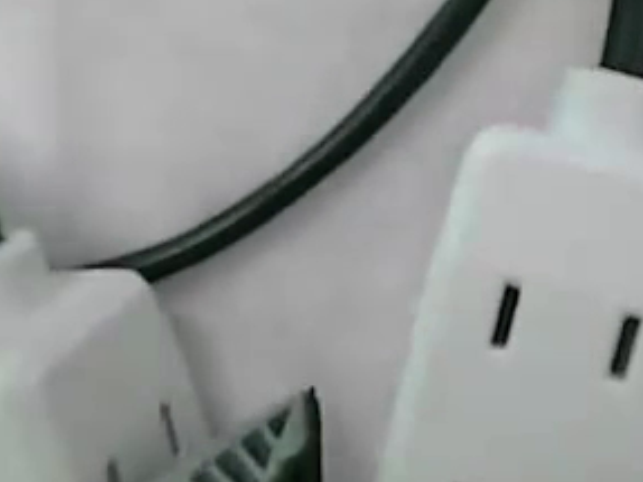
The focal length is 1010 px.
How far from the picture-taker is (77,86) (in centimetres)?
12.3

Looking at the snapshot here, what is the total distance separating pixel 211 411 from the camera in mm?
130

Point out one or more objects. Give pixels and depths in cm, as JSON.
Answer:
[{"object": "white outlet socket", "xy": [547, 388], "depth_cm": 9.8}]

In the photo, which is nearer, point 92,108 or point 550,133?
point 550,133

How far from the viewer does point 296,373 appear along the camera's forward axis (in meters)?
0.127

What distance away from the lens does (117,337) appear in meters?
0.116

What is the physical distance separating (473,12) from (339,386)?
0.159 feet

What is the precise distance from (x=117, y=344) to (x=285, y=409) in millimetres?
21

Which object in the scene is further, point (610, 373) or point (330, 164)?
point (330, 164)

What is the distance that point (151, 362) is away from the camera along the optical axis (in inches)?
4.73

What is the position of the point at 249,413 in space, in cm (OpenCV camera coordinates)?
(-0.9, 2.2, 13.0)

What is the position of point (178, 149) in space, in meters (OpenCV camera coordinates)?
(-0.017, -0.011, 0.123)

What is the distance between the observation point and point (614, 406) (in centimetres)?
9.6

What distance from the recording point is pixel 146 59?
0.397ft

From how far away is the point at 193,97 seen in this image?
4.76 inches

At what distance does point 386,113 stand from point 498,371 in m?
0.033

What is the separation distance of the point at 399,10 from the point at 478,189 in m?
0.029

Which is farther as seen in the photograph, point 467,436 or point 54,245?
point 54,245
